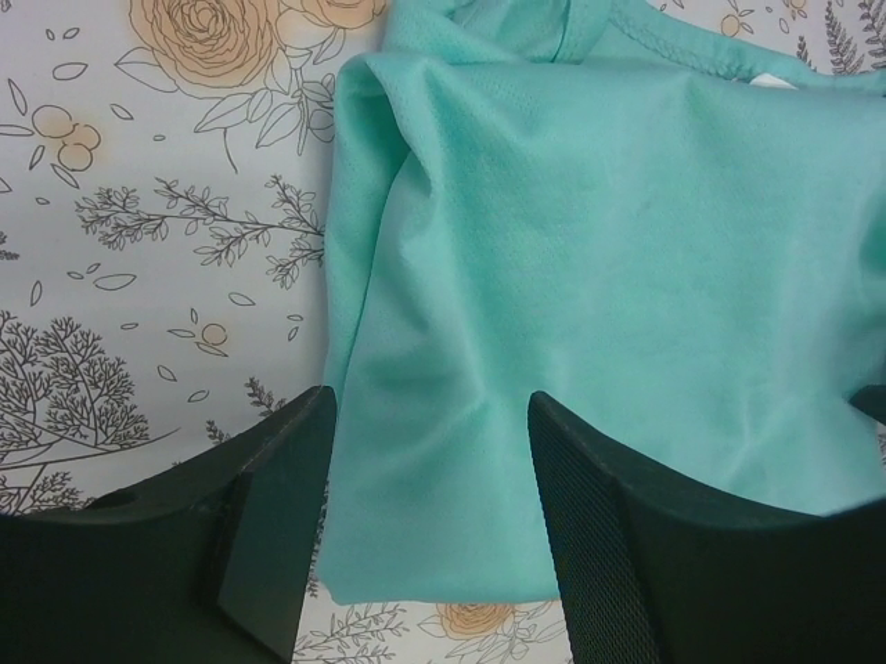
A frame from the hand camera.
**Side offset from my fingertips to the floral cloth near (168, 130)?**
left: 75 millimetres

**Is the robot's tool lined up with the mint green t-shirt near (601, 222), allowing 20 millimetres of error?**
no

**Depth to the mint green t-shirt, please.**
176 millimetres

